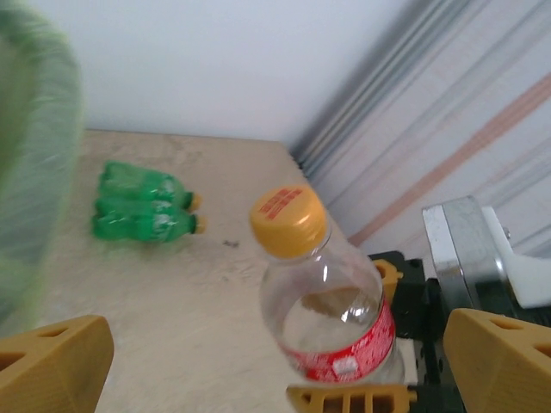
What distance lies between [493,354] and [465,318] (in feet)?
0.04

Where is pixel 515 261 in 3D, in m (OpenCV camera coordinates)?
(0.087, 0.021, 0.119)

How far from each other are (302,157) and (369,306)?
0.83 m

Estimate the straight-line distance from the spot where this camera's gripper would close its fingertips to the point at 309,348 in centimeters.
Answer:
6.8

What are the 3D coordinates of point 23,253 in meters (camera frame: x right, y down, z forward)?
(-0.090, 0.018, 0.121)

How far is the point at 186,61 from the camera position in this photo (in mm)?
582

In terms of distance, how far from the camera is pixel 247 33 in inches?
23.40

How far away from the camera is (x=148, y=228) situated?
46.6 cm

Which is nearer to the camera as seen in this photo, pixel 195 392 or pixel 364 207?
pixel 195 392

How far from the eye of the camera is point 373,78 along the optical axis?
30.99 inches

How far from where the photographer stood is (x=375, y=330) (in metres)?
0.15

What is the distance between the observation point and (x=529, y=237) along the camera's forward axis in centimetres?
60.5

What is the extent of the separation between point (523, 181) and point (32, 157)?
728 millimetres

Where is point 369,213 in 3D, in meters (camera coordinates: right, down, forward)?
(0.241, 0.023, 0.827)

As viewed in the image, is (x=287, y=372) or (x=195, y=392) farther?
(x=287, y=372)

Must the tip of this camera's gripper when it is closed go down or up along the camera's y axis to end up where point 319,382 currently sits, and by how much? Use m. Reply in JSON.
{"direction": "down", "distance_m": 0.054}

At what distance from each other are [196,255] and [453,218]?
448 mm

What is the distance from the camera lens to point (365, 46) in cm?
76.7

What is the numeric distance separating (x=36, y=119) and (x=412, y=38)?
2.512ft

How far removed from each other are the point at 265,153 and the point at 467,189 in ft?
1.49

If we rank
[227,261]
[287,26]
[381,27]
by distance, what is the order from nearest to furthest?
[227,261] < [287,26] < [381,27]

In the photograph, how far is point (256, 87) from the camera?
714 millimetres

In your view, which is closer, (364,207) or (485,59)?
(485,59)

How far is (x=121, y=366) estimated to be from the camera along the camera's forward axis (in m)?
0.39

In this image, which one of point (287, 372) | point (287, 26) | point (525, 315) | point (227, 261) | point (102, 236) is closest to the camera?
point (525, 315)

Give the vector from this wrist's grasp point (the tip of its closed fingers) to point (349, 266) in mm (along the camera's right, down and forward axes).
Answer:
(34, -7, 56)

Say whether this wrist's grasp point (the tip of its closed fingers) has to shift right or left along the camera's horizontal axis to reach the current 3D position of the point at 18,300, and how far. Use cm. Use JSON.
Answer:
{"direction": "left", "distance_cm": 8.6}
